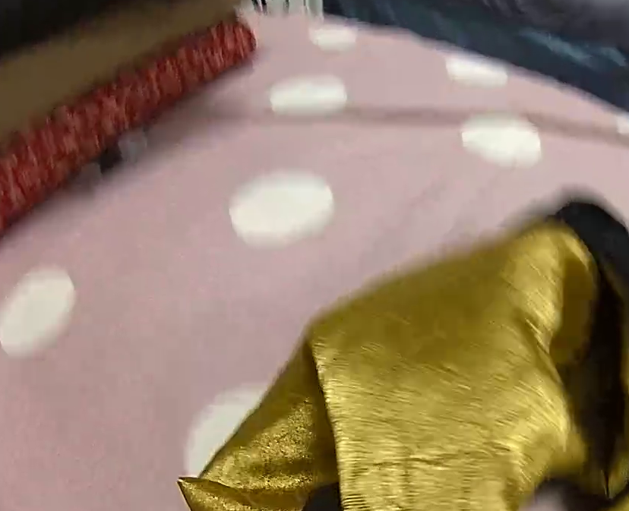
Is there a shiny gold garment in view? Yes
